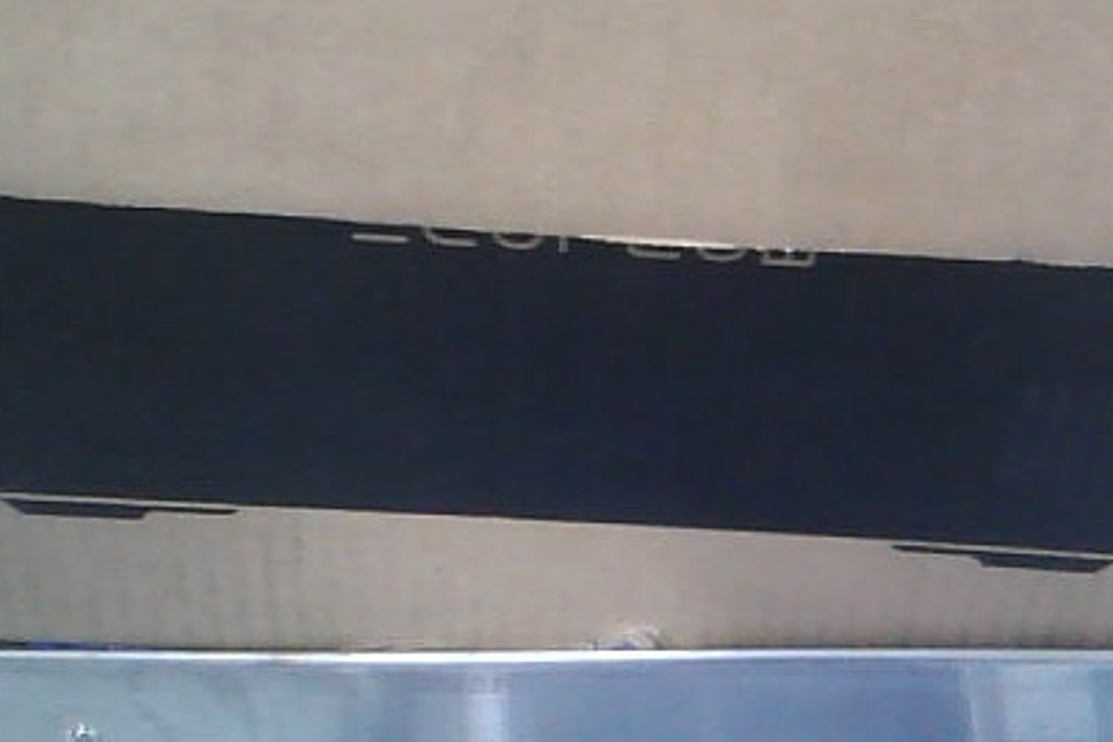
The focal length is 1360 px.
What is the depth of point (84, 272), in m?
0.248
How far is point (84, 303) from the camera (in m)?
0.252
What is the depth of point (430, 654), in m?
0.295
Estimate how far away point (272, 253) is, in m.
0.245
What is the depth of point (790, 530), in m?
0.280
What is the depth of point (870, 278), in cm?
25.0
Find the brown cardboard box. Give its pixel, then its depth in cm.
(214, 220), 24.2 cm
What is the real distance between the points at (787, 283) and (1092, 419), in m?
0.068
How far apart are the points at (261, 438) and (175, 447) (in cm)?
1.7
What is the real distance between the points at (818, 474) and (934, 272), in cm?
5.1
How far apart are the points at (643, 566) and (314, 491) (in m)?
0.069
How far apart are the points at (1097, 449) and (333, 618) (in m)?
0.163
